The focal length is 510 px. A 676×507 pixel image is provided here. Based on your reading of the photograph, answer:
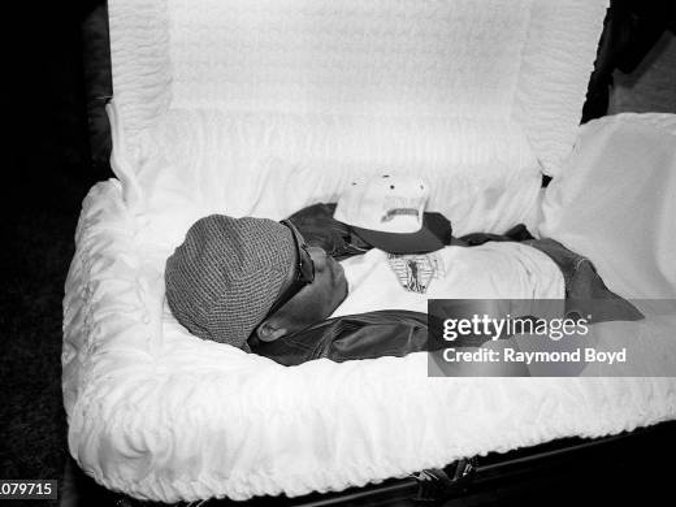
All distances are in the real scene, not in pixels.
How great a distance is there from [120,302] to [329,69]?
0.65 meters

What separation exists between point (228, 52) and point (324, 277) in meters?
0.51

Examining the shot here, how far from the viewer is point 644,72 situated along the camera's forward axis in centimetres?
139

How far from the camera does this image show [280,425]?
0.59 m

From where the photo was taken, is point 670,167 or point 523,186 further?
point 523,186

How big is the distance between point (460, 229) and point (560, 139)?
1.02ft

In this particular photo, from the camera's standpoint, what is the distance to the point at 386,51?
109 centimetres

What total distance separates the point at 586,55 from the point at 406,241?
1.83 feet

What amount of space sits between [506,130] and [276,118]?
0.55 m

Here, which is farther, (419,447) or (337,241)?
(337,241)

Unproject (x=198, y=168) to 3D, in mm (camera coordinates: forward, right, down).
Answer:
(1056, -283, -173)

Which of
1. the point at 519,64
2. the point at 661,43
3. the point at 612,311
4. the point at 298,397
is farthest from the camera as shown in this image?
the point at 661,43

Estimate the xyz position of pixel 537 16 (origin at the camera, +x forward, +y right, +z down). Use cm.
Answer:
(110, 43, -52)

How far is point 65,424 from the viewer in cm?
113

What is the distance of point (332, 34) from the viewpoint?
1060 millimetres

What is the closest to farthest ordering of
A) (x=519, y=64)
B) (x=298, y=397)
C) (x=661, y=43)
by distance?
(x=298, y=397), (x=519, y=64), (x=661, y=43)

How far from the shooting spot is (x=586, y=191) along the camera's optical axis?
1164 millimetres

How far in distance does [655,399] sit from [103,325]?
30.0 inches

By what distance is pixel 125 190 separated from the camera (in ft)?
3.13

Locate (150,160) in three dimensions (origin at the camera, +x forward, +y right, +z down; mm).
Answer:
(1020, -367, -182)

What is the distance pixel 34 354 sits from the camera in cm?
127

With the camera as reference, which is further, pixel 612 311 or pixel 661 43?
pixel 661 43

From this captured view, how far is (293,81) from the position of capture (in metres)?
1.09
